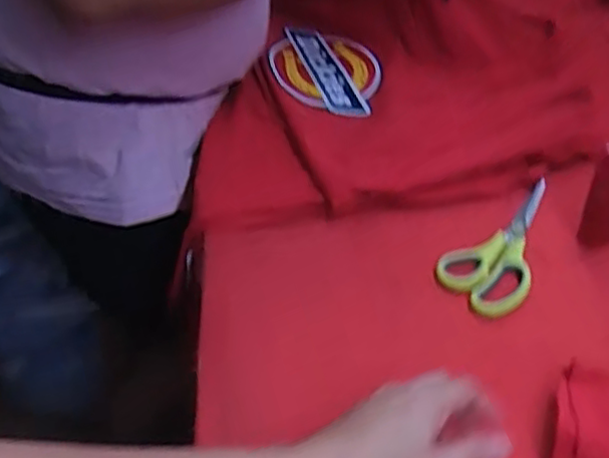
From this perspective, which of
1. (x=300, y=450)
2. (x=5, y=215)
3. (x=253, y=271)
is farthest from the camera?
(x=5, y=215)

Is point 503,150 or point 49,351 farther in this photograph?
point 49,351

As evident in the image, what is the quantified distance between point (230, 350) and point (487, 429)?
0.794 feet

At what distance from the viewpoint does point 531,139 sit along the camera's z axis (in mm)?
690

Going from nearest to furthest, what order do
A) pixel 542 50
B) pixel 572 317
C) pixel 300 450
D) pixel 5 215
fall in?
pixel 300 450 < pixel 572 317 < pixel 542 50 < pixel 5 215

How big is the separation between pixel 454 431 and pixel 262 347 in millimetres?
232

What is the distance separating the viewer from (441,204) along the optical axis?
0.647 meters

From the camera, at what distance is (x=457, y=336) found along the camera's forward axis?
0.534m

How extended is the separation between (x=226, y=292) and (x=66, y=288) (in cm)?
79.7

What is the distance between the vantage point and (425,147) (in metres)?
0.685

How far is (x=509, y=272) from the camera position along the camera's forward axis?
0.574m

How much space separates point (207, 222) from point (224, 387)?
166 millimetres

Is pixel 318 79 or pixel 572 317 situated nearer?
pixel 572 317

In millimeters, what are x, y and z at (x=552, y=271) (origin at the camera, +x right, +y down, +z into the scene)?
(208, 36, 575)

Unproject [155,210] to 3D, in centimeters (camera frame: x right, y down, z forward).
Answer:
(-16.3, -2.0, 74.5)

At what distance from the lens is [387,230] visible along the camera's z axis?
62.8 centimetres

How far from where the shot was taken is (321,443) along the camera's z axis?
14.50 inches

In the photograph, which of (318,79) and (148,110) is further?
(318,79)

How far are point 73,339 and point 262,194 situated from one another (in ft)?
2.711

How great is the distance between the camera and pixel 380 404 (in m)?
0.394

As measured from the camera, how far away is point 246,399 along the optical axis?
54.7 centimetres

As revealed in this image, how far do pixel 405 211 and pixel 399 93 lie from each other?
0.177 metres

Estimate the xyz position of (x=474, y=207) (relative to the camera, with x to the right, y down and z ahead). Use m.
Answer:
(0.159, -0.020, 0.641)
